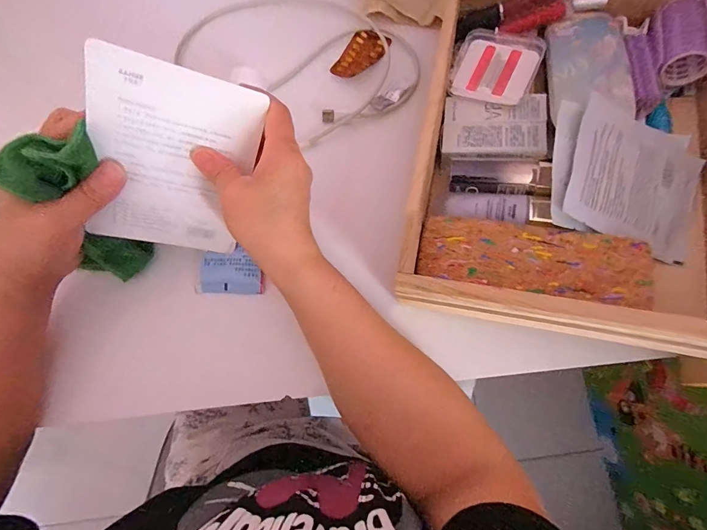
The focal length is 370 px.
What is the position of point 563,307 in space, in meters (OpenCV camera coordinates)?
(0.142, 0.028, 0.251)

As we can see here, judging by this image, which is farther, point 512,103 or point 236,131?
point 512,103

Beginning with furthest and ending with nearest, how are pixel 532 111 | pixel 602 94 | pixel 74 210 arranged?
pixel 532 111 → pixel 602 94 → pixel 74 210

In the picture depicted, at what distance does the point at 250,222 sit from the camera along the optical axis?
0.255m

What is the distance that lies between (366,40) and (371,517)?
0.441 metres

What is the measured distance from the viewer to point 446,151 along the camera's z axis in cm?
33.9

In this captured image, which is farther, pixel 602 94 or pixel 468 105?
pixel 468 105

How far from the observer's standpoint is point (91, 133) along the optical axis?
251mm

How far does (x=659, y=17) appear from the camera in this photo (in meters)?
0.338

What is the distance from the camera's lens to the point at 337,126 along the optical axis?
1.236ft

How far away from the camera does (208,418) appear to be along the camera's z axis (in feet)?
1.683

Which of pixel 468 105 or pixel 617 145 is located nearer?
pixel 617 145

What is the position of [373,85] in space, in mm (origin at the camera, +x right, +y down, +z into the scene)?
(21, -192, 393)

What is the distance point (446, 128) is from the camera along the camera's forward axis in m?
0.346

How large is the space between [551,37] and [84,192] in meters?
0.411

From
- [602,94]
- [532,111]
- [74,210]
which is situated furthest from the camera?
[532,111]

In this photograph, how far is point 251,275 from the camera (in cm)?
33.2

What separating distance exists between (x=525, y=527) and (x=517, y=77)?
1.181 feet

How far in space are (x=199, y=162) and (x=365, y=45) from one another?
0.811ft

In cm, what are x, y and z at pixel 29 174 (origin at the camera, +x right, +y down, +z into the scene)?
(-20.8, -5.8, 23.6)

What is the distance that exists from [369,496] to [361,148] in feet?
0.985

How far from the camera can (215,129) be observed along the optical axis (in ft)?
0.888

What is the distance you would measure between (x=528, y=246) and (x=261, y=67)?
1.047 feet
